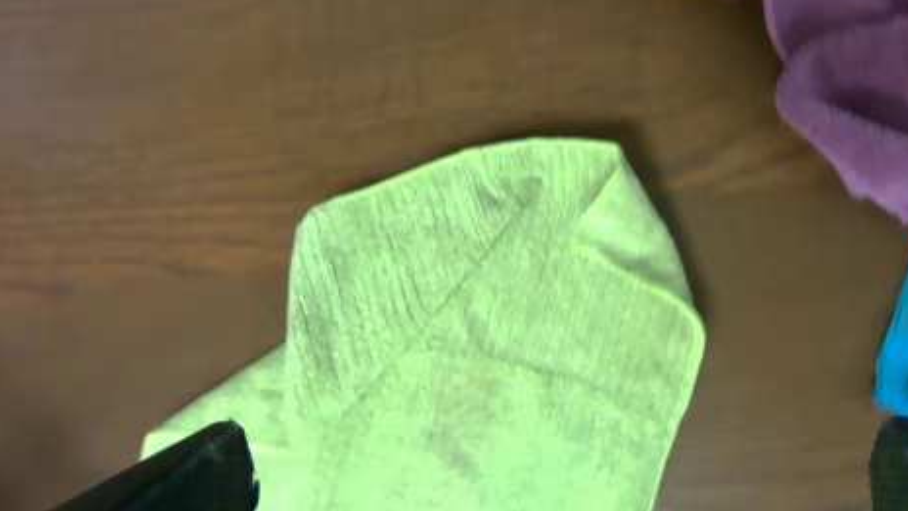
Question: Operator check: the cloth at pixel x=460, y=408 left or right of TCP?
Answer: left

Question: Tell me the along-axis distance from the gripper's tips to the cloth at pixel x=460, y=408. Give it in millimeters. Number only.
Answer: 221

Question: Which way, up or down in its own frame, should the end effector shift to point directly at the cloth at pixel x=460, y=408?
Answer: down

